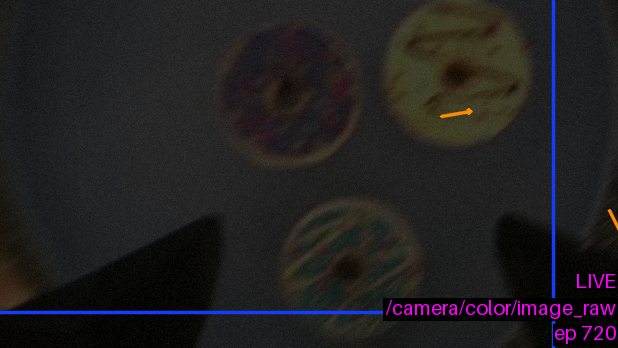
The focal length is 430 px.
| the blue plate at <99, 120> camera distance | 6.1 inches. |
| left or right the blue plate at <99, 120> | Left. |
